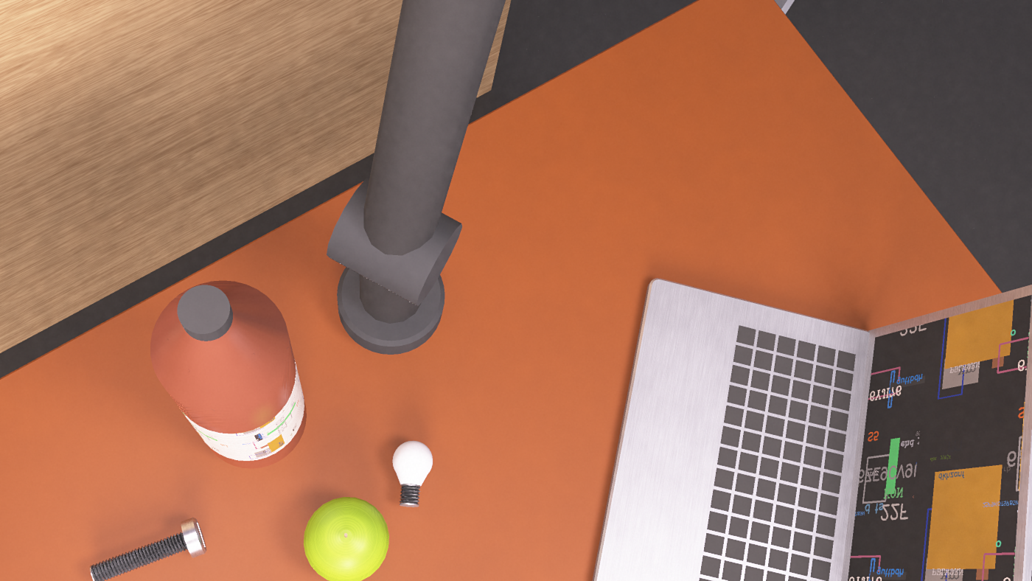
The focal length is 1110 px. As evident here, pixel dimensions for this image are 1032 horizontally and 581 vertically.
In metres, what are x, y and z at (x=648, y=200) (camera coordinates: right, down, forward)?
(0.125, -0.085, 1.054)

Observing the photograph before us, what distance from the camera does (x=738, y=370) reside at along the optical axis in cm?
99.9

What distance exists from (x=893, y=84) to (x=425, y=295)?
5.062 feet

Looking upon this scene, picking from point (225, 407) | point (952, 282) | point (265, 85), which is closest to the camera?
point (225, 407)

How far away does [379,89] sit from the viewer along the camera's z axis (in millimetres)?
1731

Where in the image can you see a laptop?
(823,445)

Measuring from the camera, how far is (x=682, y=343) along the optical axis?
3.283 feet

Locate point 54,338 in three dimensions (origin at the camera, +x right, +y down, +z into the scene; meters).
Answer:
(-0.733, 0.077, 1.768)

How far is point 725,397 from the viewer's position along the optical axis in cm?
99.0

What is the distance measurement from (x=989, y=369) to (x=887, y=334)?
0.134 m

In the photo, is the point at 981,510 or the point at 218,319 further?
the point at 981,510

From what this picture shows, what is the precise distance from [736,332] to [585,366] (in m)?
0.142

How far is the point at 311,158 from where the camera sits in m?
1.805

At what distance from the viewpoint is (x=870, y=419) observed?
98.5 cm

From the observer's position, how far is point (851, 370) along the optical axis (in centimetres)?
101.3

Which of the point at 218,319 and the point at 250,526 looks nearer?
the point at 218,319

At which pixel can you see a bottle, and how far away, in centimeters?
(231, 371), 69.1 centimeters

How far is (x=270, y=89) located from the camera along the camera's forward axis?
1528 millimetres

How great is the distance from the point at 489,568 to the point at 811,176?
48.6 cm
